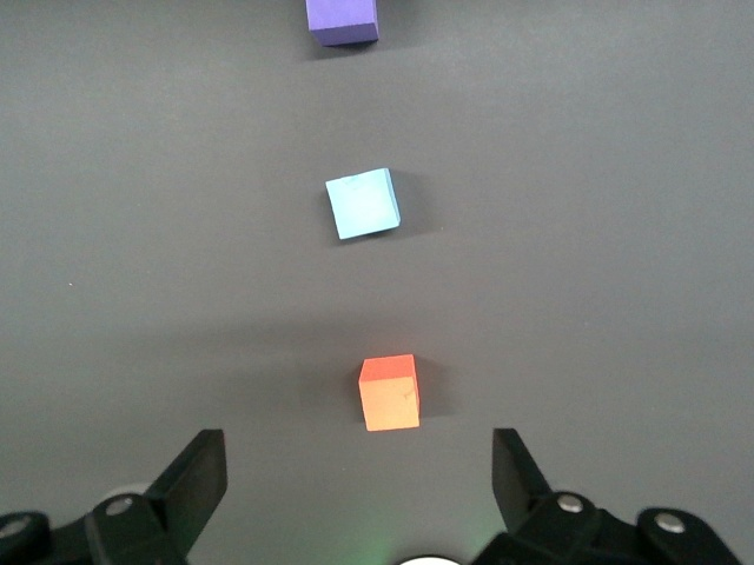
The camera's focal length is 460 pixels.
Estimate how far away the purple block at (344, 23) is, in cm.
42.0
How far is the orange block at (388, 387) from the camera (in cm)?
51.7
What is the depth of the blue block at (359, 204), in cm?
44.6
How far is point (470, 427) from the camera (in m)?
0.566
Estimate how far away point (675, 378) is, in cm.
53.0
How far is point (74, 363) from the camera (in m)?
0.587
